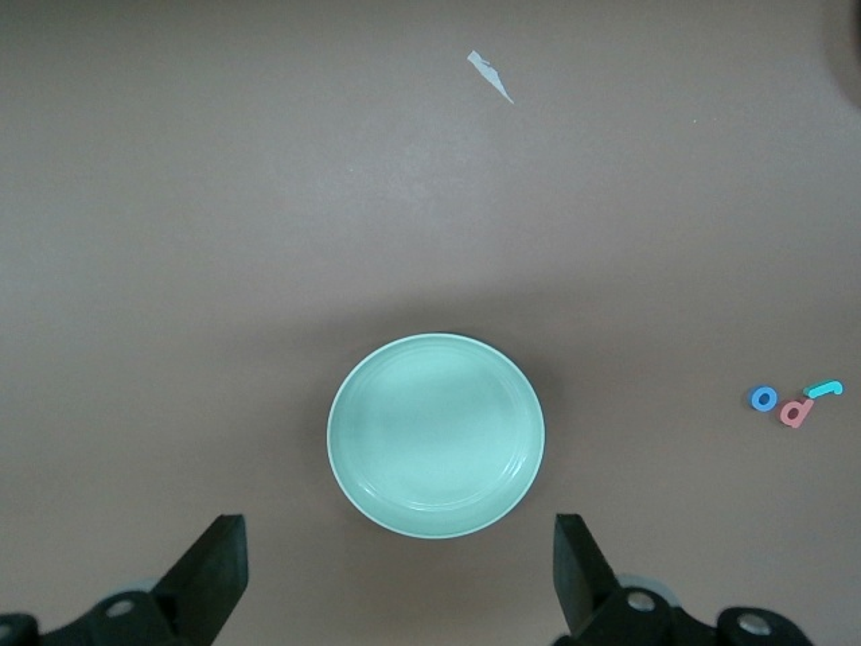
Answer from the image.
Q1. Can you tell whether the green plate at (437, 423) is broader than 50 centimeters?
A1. No

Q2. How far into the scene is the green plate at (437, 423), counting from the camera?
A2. 49.6 centimeters

